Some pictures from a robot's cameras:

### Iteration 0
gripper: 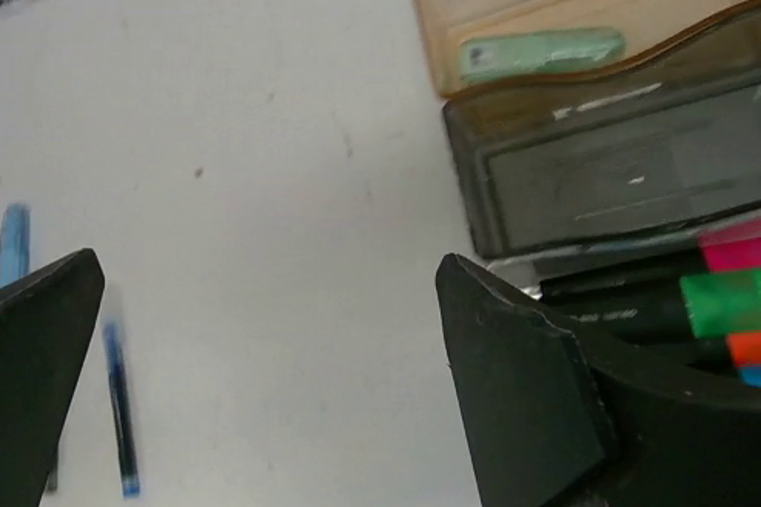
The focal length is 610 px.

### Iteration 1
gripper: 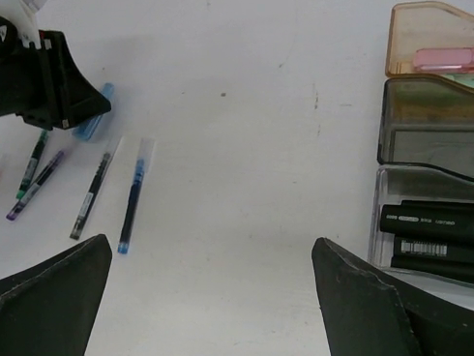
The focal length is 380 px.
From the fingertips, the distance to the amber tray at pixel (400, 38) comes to 32 cm.
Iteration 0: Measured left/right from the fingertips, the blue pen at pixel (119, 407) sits 11 cm left.
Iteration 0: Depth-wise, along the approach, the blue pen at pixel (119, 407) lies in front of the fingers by 7 cm.
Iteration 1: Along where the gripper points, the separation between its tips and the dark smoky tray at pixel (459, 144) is 17 cm.
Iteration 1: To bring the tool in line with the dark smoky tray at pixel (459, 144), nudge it right.
